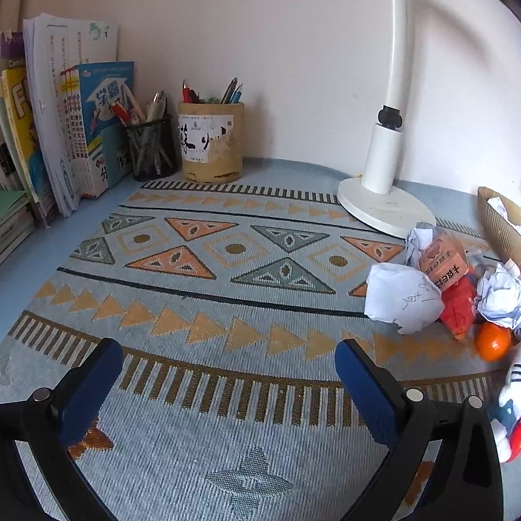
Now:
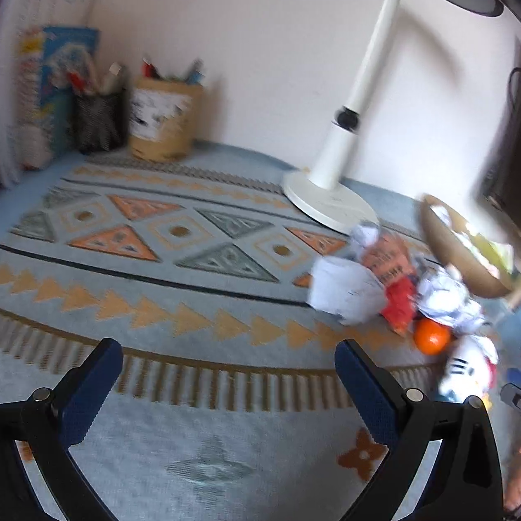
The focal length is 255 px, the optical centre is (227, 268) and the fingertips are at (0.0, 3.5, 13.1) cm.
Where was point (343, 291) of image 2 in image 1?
[398, 298]
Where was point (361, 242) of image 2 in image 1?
[417, 245]
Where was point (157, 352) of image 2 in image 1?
[209, 365]
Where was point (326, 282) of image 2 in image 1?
[380, 289]
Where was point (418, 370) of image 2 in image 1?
[479, 380]
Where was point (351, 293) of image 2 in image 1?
[407, 299]
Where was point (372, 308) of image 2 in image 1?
[429, 314]
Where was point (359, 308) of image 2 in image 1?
[416, 315]
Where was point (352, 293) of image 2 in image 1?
[407, 299]
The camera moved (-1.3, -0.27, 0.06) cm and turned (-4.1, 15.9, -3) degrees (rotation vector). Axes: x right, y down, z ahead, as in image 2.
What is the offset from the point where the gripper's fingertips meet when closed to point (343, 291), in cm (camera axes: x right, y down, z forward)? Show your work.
Match in image 1: (398, 298)
Lens distortion: too large to triangulate
Depth by eye ≈ 17.7 cm
Right of the camera ≈ 8.7 cm
Down from the camera ≈ 1.8 cm
Offset = (right, down, depth) - fingertips = (8.7, 1.8, 17.7) - (0.0, 3.5, 13.1) = (8.7, -1.7, 4.6) cm
Would closing now pinch that exact spot? no
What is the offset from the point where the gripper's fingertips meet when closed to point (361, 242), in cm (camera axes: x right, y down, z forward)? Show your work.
Match in image 1: (417, 245)
Lens distortion: too large to triangulate
Depth by eye ≈ 21.8 cm
Right of the camera ≈ 12.8 cm
Down from the camera ≈ -2.4 cm
Offset = (right, down, depth) - fingertips = (12.8, -2.4, 21.8) - (0.0, 3.5, 13.1) = (12.8, -5.9, 8.7) cm
Would closing now pinch that exact spot? no
